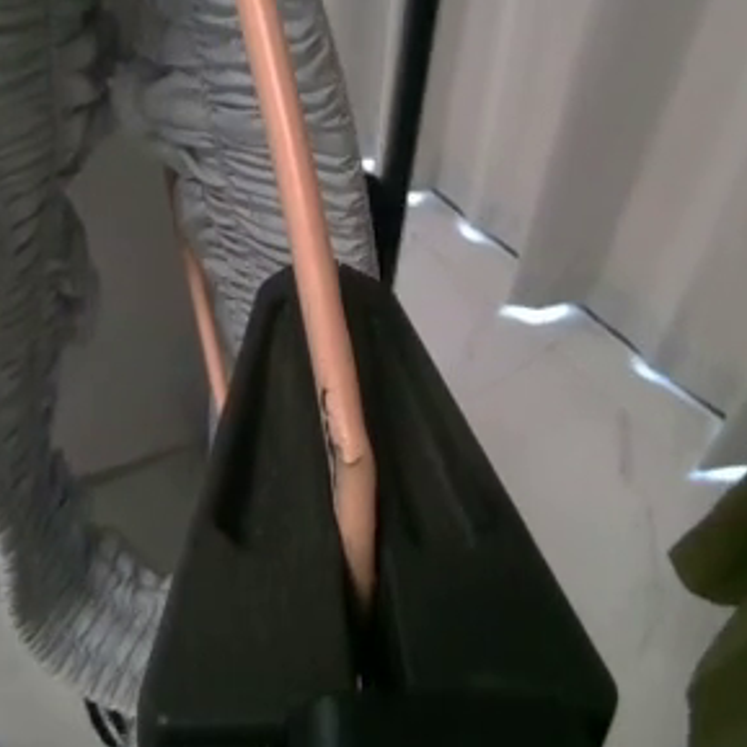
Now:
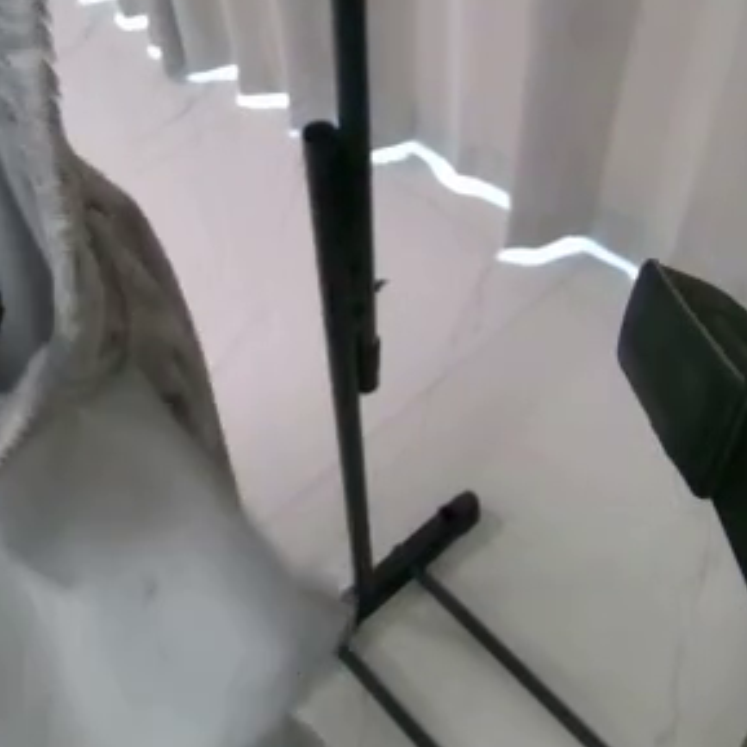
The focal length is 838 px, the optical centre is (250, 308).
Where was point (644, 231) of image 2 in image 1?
[640, 309]
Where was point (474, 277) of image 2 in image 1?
[469, 331]
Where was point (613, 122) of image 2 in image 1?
[627, 203]
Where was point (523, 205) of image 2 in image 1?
[529, 270]
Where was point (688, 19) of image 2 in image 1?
[711, 119]
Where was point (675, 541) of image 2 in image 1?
[628, 608]
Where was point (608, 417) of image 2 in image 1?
[581, 481]
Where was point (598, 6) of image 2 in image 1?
[629, 93]
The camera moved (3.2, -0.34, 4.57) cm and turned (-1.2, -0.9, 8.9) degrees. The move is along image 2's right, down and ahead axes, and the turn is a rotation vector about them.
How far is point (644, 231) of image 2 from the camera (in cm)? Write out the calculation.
Same point in image 1: (640, 309)
Lens distortion: small
Corrected for the turn = (640, 309) rotated by (1.2, 0.9, -8.9) degrees = (651, 230)
Disparity in x = 651 − 644 = 7 px, too small to triangulate
Estimated depth ≈ 129.8 cm
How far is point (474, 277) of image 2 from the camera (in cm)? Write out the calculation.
Same point in image 1: (469, 331)
Lens distortion: small
Corrected for the turn = (469, 331) rotated by (1.2, 0.9, -8.9) degrees = (483, 278)
Disparity in x = 483 − 474 = 9 px, too small to triangulate
Estimated depth ≈ 140.2 cm
